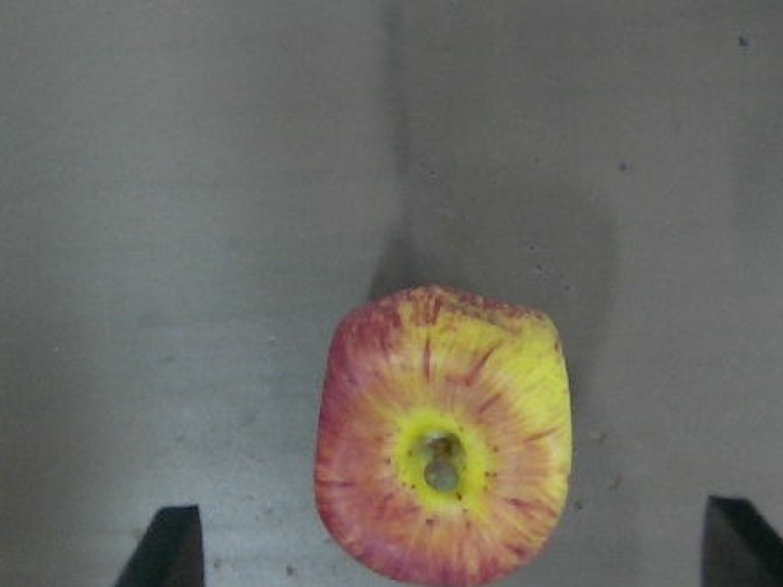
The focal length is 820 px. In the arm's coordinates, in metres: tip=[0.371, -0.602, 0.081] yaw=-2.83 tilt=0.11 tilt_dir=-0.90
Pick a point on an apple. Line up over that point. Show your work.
Apple: pixel (444, 430)
Spot straight below the gripper: (446, 497)
Error right in the picture ≈ 0.000 m
Error up in the picture ≈ 0.015 m
Picture right, in the arm's axes = (cos(yaw), sin(yaw)) = (cos(-2.83), sin(-2.83)) = (-0.952, -0.307)
Picture up, in the arm's axes = (-sin(yaw), cos(yaw)) = (0.307, -0.952)
Move = error right × picture right + error up × picture up = 0.000 × (-0.952, -0.307) + 0.015 × (0.307, -0.952) = (0.005, -0.014) m
Goal = tip + move = (0.371, -0.602) + (0.005, -0.014) = (0.376, -0.616) m
Length of the move = √(0.005² + (-0.014)²) = 0.015 m
Lined up already (within 0.02 m)? 0.015 < 0.02, so yes
